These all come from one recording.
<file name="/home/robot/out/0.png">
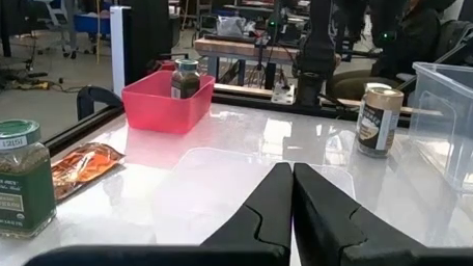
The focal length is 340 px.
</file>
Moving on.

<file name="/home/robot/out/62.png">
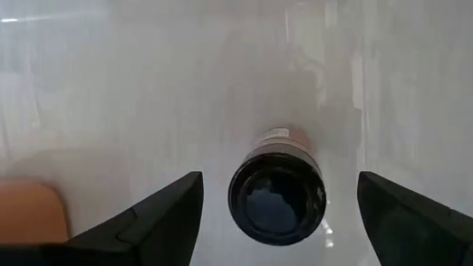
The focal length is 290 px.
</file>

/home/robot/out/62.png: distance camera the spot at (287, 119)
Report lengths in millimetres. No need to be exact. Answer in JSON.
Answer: {"estimate_mm": 228}
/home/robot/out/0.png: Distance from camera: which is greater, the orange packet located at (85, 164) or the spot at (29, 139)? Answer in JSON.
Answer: {"estimate": "orange packet located at (85, 164)"}
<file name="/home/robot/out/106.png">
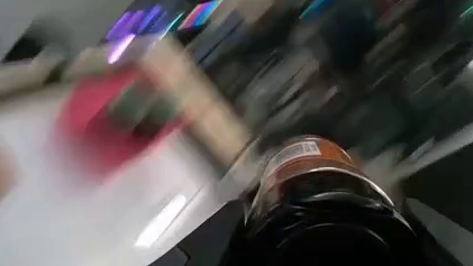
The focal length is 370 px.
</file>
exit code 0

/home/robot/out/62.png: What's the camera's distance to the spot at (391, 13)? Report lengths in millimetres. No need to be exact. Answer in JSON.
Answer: {"estimate_mm": 203}
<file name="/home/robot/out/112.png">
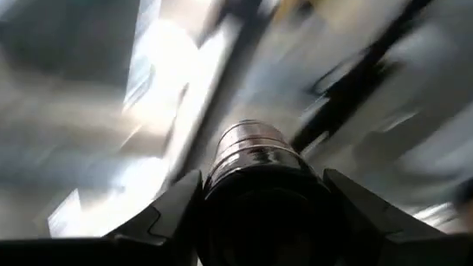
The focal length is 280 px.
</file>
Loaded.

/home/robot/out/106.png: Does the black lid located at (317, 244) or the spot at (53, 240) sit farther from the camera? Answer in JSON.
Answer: {"estimate": "spot at (53, 240)"}
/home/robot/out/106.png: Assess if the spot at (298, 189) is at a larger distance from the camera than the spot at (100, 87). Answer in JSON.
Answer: {"estimate": false}
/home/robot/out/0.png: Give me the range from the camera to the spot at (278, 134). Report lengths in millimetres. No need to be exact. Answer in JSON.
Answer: {"estimate_mm": 638}
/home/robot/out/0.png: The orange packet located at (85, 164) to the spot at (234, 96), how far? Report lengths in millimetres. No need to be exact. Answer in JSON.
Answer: {"estimate_mm": 412}
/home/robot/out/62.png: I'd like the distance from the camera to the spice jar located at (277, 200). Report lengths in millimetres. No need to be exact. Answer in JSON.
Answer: {"estimate_mm": 126}
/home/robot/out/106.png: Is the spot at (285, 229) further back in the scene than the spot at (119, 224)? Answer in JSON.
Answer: {"estimate": false}
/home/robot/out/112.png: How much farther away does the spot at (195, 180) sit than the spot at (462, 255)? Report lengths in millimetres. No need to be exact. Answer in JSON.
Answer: {"estimate_mm": 56}
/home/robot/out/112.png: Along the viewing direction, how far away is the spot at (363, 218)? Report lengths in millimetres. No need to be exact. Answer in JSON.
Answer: {"estimate_mm": 68}
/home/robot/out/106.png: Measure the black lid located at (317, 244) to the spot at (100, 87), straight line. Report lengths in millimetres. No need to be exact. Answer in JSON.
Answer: {"estimate_mm": 525}
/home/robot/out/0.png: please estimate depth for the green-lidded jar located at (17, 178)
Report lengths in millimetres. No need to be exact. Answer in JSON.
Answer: {"estimate_mm": 320}
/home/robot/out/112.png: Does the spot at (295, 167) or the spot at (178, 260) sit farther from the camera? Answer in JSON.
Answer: {"estimate": "spot at (295, 167)"}
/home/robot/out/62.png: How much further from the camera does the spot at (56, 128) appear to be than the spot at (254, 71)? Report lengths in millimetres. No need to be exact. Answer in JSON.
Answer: {"estimate_mm": 39}
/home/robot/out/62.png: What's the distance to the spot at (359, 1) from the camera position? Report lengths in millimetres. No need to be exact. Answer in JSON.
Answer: {"estimate_mm": 206}
